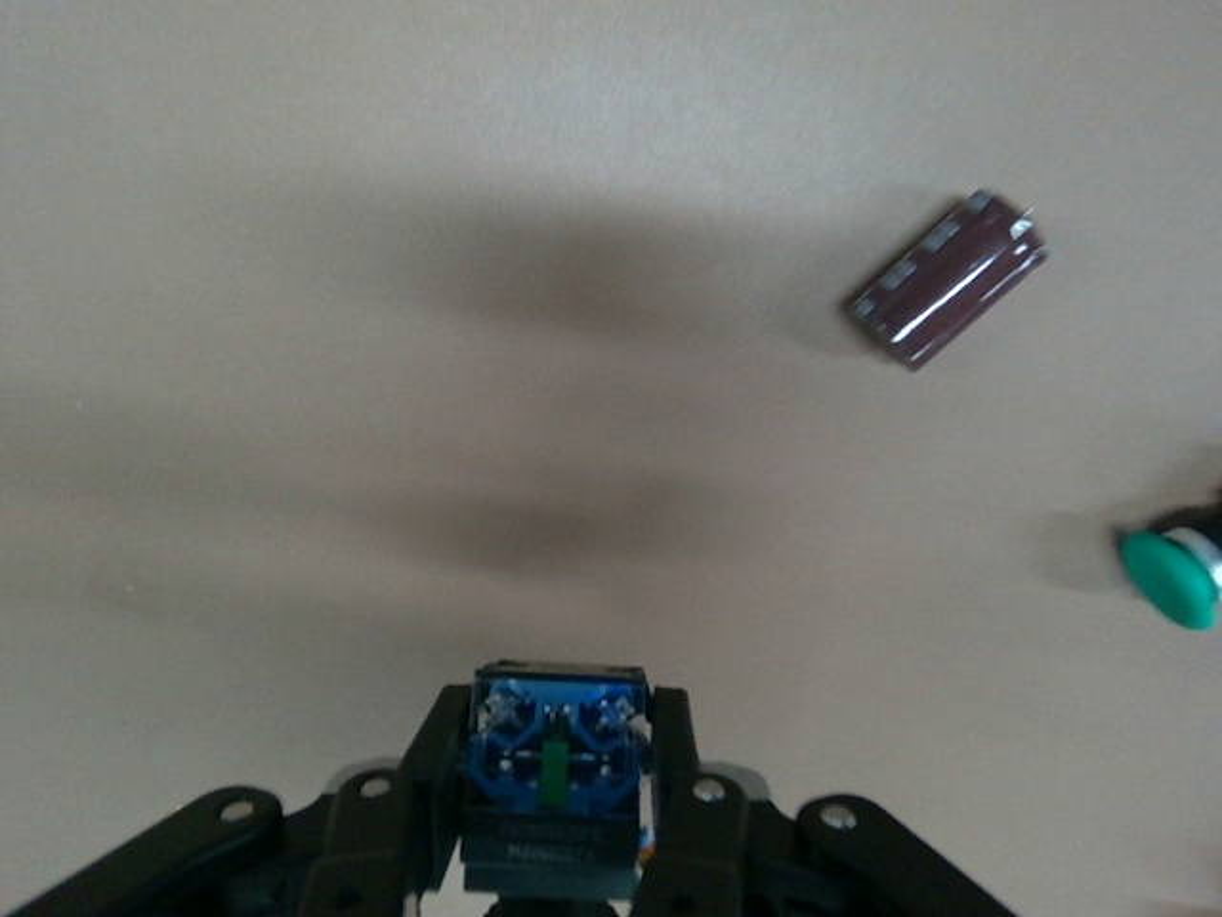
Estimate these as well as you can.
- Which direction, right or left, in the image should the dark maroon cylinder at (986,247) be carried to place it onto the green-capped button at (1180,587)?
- right
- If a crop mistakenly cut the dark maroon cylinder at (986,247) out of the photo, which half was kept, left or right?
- left
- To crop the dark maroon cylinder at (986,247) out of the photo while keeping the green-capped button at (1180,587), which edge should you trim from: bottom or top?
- top
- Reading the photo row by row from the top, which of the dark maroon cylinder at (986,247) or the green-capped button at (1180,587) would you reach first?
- the dark maroon cylinder
